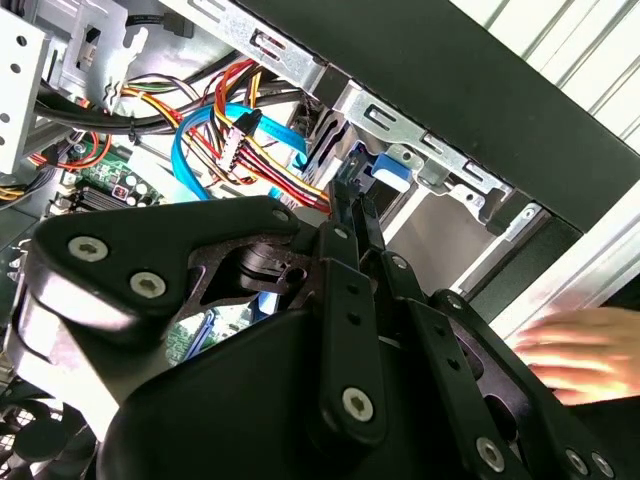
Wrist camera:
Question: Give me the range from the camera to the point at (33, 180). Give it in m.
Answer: 0.311 meters

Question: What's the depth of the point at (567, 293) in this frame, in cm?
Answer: 41.0 centimeters

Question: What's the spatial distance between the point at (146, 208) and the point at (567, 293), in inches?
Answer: 17.5 inches

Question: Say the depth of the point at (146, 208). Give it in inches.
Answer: 3.5 inches

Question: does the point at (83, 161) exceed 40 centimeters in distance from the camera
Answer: No

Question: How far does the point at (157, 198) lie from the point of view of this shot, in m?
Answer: 0.320 meters

